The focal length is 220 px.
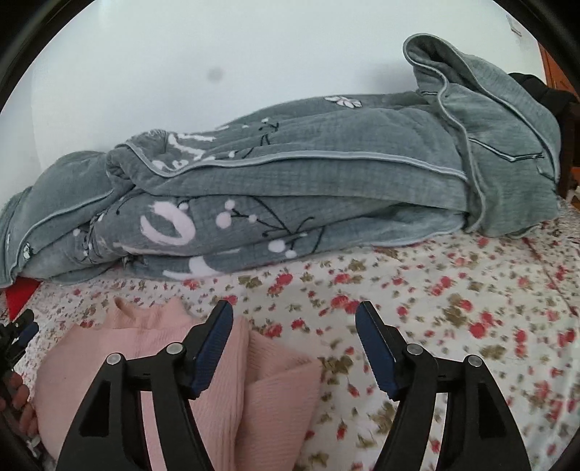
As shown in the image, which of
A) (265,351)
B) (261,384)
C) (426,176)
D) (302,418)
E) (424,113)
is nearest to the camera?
(302,418)

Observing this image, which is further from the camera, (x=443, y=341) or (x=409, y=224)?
(x=409, y=224)

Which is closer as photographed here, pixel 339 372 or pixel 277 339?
pixel 339 372

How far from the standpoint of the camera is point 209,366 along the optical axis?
0.075 meters

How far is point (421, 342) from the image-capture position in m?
0.169

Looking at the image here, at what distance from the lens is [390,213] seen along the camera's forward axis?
28.9cm

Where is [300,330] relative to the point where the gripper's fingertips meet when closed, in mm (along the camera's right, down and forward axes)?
(5, 47, 85)

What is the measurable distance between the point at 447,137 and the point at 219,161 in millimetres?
337

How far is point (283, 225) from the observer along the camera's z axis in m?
0.289

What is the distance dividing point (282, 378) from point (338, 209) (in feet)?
0.678

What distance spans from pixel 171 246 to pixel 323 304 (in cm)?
22.9

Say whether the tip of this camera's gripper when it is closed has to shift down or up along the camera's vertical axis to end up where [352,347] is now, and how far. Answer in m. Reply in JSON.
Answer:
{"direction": "down", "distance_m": 0.054}

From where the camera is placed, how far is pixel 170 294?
0.965 ft

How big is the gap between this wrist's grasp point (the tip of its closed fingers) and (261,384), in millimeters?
88

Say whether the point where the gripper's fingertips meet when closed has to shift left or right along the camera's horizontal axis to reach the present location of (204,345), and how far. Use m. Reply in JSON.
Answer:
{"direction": "left", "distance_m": 0.036}

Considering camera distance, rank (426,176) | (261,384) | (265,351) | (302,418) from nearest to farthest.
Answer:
(302,418) → (261,384) → (265,351) → (426,176)

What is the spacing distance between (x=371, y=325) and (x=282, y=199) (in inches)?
8.33

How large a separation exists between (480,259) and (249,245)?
1.082ft

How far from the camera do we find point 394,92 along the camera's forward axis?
46.0cm

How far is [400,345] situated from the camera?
76 millimetres

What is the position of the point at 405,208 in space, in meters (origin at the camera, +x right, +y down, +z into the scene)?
(0.158, -0.055, 0.288)

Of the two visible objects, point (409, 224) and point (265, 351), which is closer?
point (265, 351)

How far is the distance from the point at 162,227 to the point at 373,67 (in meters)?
0.621

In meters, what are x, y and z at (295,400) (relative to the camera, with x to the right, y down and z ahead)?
(0.001, 0.118, 0.144)

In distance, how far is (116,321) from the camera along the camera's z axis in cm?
23.3

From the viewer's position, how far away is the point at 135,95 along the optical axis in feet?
1.411

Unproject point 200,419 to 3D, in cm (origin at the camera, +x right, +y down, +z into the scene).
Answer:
(-7.7, 14.2, 13.2)
